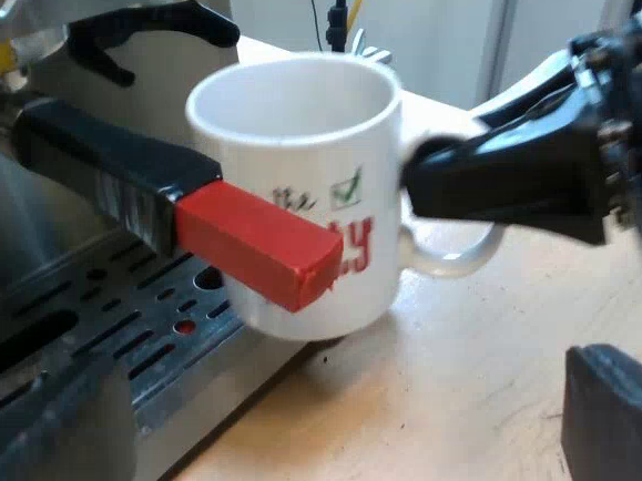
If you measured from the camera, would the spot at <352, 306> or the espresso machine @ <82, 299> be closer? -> spot at <352, 306>
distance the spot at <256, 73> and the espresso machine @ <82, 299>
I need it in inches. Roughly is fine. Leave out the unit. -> 6
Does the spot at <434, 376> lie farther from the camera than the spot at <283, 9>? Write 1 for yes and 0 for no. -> 0
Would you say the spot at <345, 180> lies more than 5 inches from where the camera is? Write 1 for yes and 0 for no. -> 1
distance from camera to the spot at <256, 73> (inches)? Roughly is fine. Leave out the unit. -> 11
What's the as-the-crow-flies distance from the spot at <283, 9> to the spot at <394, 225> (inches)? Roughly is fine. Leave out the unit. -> 57
